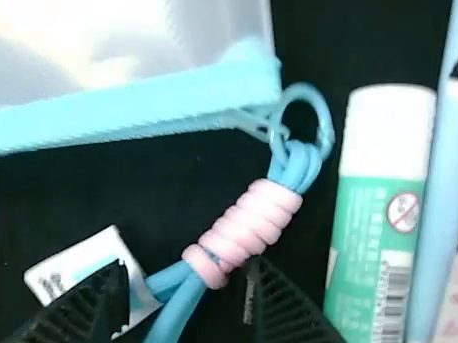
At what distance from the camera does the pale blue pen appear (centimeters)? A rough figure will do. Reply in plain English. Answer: The depth of the pale blue pen is 12 centimeters.
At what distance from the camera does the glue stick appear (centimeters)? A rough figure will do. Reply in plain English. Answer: The depth of the glue stick is 12 centimeters.
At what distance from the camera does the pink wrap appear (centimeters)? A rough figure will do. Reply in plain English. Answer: The depth of the pink wrap is 13 centimeters.
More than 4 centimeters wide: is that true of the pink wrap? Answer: No.
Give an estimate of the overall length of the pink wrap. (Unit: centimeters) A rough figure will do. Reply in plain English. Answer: Judging from the image, the pink wrap is about 3 centimeters long.
